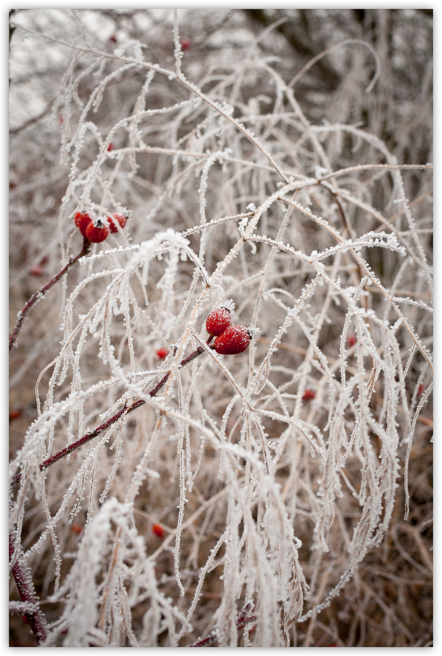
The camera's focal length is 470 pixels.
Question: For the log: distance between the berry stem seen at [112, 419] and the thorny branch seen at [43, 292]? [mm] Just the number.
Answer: 125

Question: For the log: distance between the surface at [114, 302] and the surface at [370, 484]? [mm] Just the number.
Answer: 153

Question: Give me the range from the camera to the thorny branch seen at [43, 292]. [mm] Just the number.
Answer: 325

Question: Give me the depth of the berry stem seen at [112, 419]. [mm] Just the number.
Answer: 245

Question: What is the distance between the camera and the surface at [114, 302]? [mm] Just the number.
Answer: 229

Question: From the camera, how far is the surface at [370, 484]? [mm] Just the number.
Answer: 231

